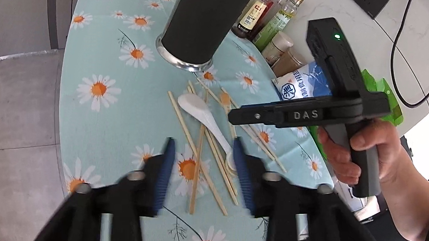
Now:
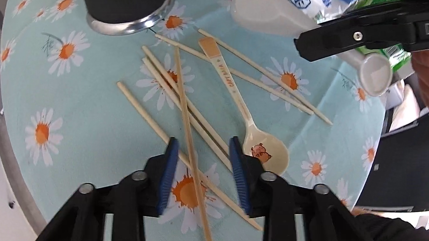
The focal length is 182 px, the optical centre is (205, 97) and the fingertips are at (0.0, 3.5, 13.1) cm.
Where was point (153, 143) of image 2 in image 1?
[179, 133]
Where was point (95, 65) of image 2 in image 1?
[155, 74]
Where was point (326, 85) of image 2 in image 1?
[288, 149]
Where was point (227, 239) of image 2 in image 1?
[202, 212]
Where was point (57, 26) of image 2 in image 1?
[132, 33]
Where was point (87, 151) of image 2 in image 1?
[133, 117]
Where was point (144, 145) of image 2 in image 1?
[171, 134]
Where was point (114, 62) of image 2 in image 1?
[168, 79]
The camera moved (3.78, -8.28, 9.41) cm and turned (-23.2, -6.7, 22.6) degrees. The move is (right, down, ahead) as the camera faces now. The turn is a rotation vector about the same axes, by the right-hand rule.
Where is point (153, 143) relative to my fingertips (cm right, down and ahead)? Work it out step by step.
In image 1: (179, 133)
Lens distortion: small
Corrected for the turn = (179, 133) rotated by (23.2, 6.7, -22.6) degrees = (201, 63)
Parallax in y = 63 − 143 = -80 px
Pixels from centre = 63 − 97 = -34 px
Depth = (focal length × move down − pixels from centre × move ahead) / parallax = (182 × (-8.28) − (-34) × 9.41) / (-80) = (-1506.96 − (-319.94)) / (-80) = -1187.02 / (-80) = 14.8 cm
Right of the camera ≈ -4.5 cm
Down from the camera ≈ 4.0 cm
From the fingertips = (right, down, depth) − fingertips = (-4.5, 4.0, 14.8) − (0.0, 3.5, 13.1) = (-4.5, 0.5, 1.7) cm
Between the fingers? no
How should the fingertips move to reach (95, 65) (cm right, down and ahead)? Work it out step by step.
In image 1: (155, 74)
Lens distortion: too large to triangulate
Estimated depth ≈ 16.2 cm
Right of the camera ≈ -11.4 cm
Down from the camera ≈ -3.4 cm
From the fingertips = (right, down, depth) − fingertips = (-11.4, -3.4, 16.2) − (0.0, 3.5, 13.1) = (-11.4, -6.9, 3.1) cm
Between the fingers? no
